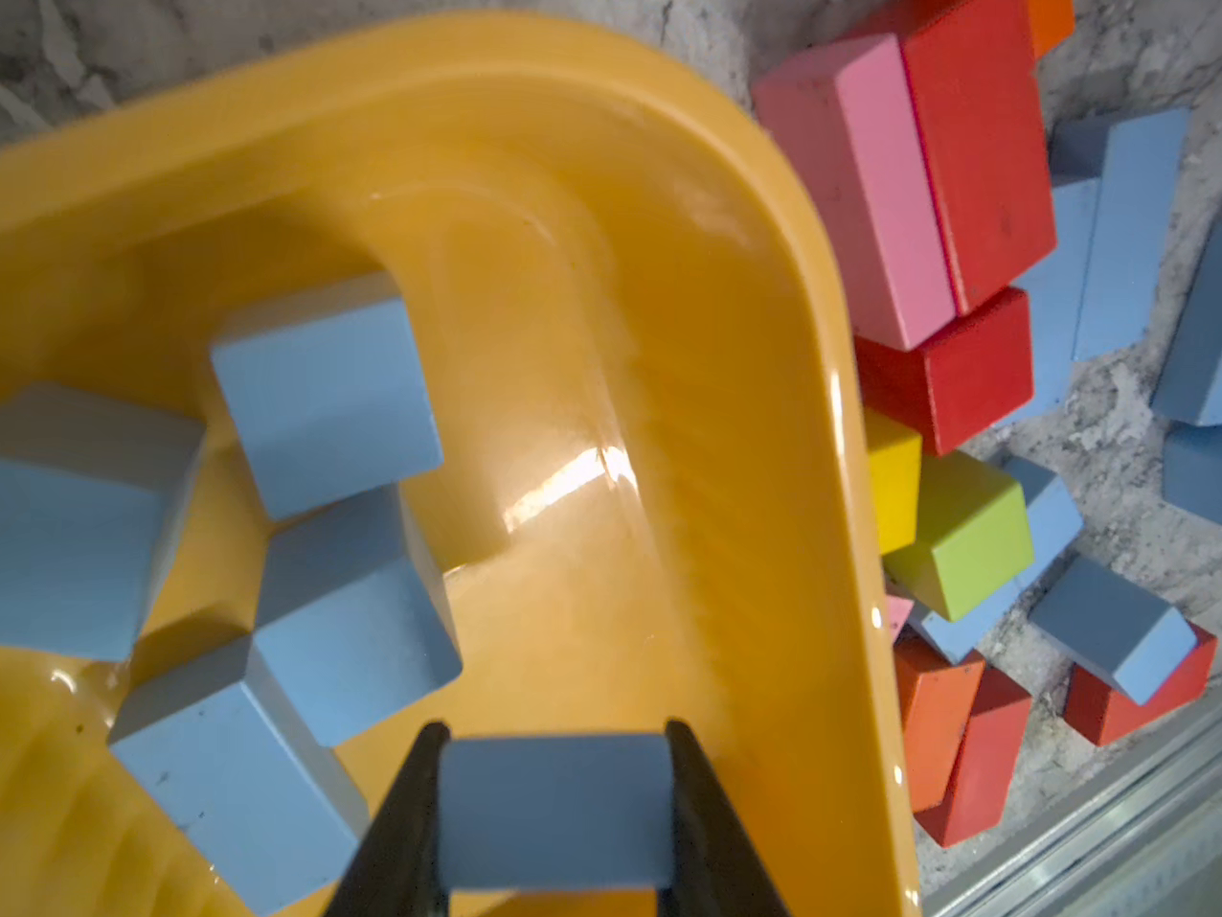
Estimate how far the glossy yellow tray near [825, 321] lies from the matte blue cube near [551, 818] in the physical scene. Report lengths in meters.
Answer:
0.066 m
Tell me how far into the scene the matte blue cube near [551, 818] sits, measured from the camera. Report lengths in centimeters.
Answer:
7.3 cm
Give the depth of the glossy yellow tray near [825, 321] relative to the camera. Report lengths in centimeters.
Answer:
8.5 cm
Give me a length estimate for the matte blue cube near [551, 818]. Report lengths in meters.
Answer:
0.026 m
